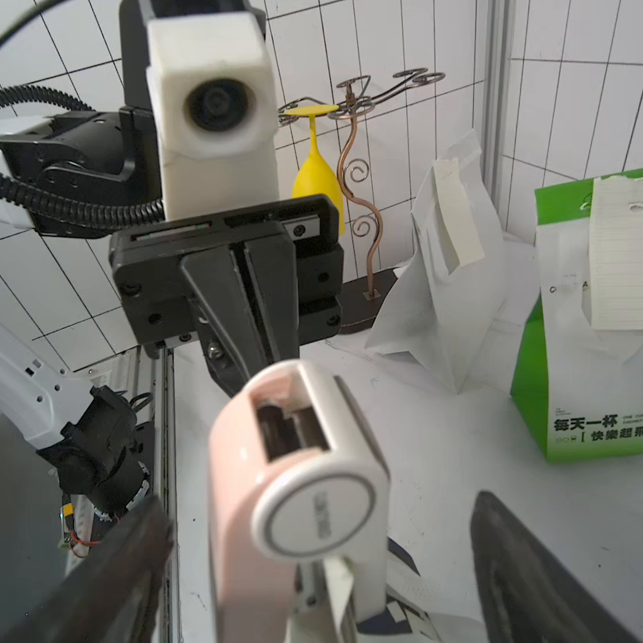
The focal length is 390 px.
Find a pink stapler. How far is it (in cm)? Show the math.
Pixel: (297, 462)
Endpoints: (211, 502), (388, 500)
Size in pixels = sqrt((388 - 211)^2 + (502 - 500)^2) = 177 px
Real size ≈ 3.3 cm
Distance from the camera = focal length * real size / size in pixels = 390 * 3.3 / 177 = 7.3 cm
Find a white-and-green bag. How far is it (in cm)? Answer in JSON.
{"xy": [595, 382], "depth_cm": 38.1}
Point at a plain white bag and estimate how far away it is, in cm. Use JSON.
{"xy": [444, 299], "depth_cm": 47.3}
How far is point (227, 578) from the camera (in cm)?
7.4
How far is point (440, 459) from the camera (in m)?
0.454
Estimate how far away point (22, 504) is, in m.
0.520
